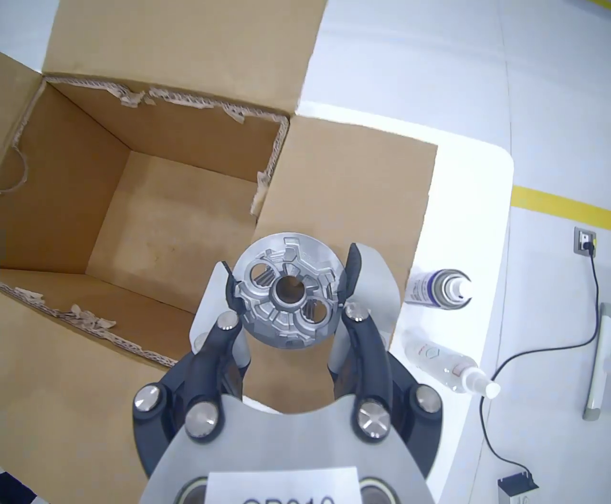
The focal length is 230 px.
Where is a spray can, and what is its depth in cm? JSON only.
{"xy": [439, 289], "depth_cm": 23.0}
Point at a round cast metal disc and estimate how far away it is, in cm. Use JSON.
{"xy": [289, 296], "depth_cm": 11.4}
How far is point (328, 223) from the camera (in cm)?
17.0
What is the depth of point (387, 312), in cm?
9.1
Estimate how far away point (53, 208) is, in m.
0.310
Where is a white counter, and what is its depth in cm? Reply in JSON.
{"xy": [462, 214], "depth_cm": 33.1}
